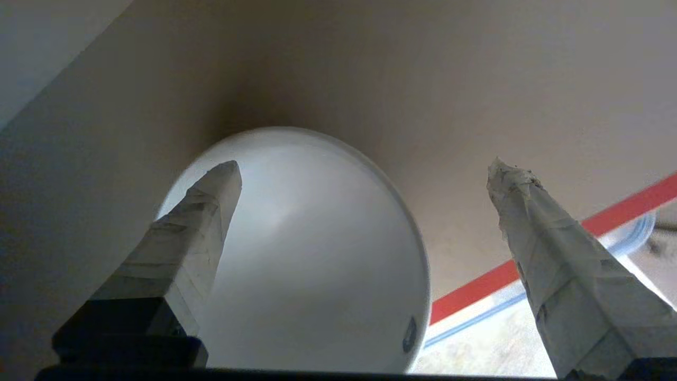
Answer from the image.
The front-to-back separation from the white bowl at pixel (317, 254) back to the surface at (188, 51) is 0.05 metres.
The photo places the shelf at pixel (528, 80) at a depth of 0.16 metres.
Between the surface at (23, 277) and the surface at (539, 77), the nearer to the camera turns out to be the surface at (539, 77).
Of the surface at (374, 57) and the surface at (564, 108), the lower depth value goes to the surface at (564, 108).
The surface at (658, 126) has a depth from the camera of 0.14 metres.
